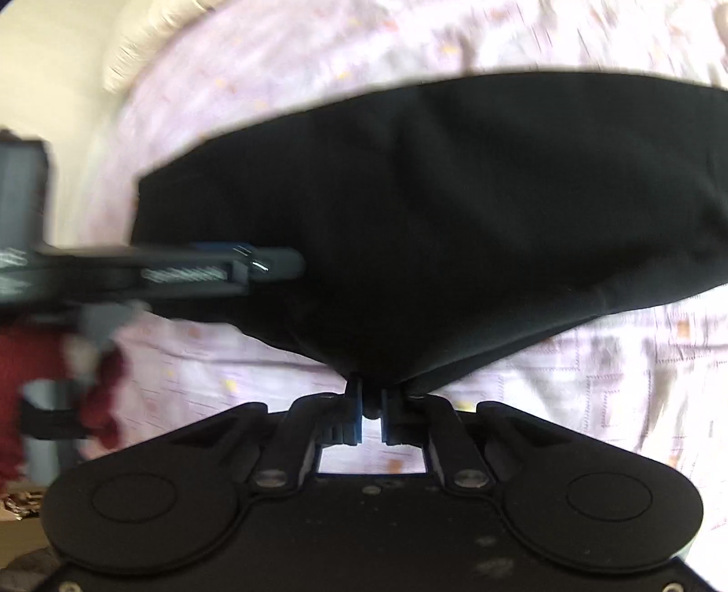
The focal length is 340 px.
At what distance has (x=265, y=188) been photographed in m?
0.197

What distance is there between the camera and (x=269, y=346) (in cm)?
20.1

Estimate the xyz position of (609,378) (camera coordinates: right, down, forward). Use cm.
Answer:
(11.1, 3.6, 12.8)

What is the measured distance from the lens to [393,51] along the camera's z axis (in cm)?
19.3

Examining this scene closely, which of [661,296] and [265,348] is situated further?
[265,348]

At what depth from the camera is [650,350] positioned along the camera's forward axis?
0.121 metres

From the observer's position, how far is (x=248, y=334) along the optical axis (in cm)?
20.2

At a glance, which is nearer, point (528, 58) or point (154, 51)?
point (528, 58)

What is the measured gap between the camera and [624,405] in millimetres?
123

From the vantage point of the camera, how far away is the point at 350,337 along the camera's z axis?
0.508 ft

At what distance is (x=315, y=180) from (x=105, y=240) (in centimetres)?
32.8

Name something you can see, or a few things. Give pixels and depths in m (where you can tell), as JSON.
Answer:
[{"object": "black pants", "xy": [455, 219], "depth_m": 0.141}, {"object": "dark red sleeve", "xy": [104, 387]}]

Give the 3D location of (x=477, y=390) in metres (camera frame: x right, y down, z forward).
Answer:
(0.046, 0.039, 0.142)

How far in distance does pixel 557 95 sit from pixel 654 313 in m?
0.116

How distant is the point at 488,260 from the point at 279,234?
11.1cm

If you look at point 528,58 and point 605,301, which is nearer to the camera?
point 605,301

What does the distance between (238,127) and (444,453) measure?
27.1cm

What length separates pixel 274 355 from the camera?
0.199 metres
